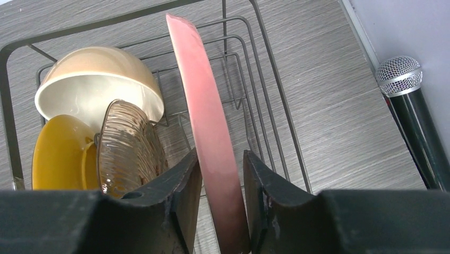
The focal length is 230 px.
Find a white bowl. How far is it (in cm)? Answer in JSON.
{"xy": [101, 84], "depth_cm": 26.6}
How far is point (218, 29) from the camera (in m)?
0.323
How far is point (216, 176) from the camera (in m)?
0.098
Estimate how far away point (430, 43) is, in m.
0.257
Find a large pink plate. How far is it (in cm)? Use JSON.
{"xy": [204, 106], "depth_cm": 10.3}
